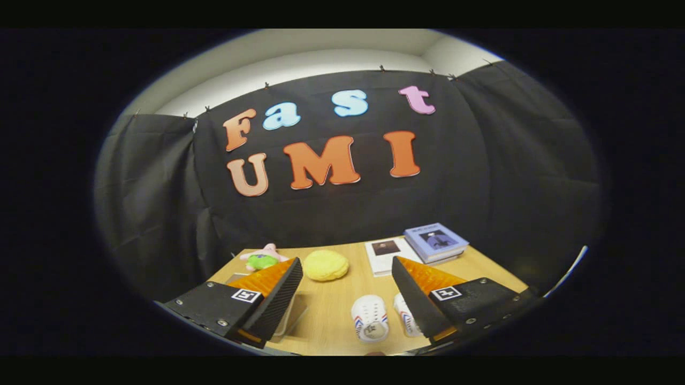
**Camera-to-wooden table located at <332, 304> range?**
43.2cm.

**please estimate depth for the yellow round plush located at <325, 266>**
52.2cm.

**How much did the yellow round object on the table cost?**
The photo doesn't show its price, so I can't tell.

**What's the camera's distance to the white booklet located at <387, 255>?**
66.8cm.

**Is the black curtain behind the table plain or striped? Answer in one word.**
Plain

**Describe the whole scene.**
A fisheye view shows two black and orange gripper fingers reaching over a light wooden table. On the table are a yellow round object, a pink and green soft-looking item, white patterned cylindrical objects, and a white and a blue book-like item. Behind it, a black curtain carries colourful letters spelling "Fast UMI".

